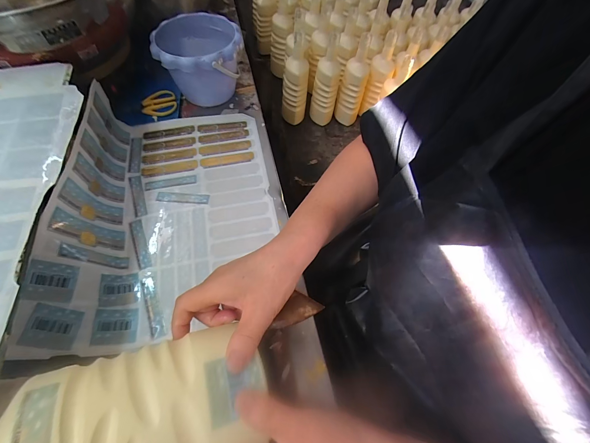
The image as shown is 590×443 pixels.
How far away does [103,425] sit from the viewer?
7.47 inches

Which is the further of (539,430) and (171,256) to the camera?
(171,256)

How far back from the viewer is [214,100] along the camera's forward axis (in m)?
0.549

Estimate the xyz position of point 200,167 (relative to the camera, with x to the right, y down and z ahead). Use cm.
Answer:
(-16.6, -9.5, 48.7)

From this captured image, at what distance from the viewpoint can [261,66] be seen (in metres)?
1.192

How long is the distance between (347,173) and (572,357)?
0.251 metres

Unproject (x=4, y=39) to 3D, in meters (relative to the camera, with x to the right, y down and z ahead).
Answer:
(-0.376, -0.236, 0.360)

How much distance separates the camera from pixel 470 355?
0.215 meters

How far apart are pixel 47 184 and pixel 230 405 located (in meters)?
0.303

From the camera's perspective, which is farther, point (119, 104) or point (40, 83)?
point (119, 104)

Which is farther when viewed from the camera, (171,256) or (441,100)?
(171,256)

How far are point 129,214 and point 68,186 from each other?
89mm

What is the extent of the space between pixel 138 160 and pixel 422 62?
852 millimetres

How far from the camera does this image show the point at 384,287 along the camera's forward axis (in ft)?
0.885

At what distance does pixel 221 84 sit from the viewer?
1.673 feet

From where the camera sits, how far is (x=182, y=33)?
1.791ft

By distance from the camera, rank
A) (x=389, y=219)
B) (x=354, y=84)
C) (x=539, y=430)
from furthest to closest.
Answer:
(x=354, y=84), (x=389, y=219), (x=539, y=430)

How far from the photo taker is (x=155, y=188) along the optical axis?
0.460 m

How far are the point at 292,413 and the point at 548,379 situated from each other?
0.174 metres

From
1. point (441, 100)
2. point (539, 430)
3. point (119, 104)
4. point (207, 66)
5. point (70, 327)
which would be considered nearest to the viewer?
point (539, 430)

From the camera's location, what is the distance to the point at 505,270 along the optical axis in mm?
192

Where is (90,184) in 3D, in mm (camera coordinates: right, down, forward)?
(-290, -52, 394)

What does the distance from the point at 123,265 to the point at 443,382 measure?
40.5 cm
